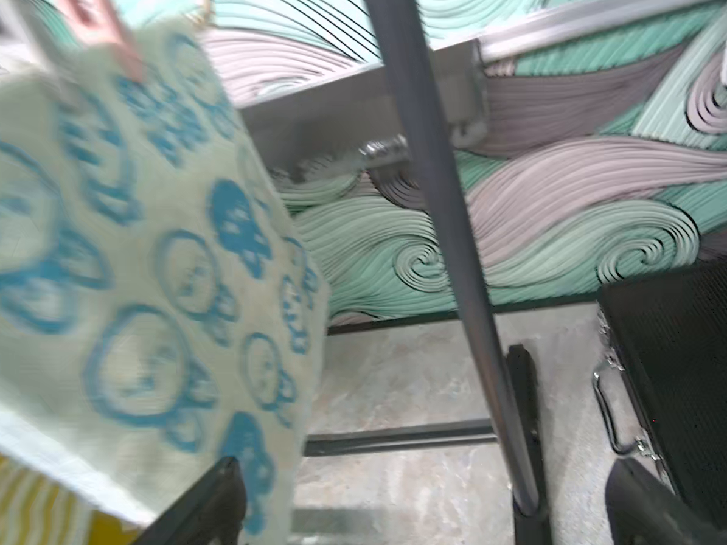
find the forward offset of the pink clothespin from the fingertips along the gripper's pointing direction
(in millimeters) 166 millimeters
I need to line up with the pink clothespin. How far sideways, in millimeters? Left by 165 millimeters
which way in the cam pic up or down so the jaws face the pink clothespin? Up
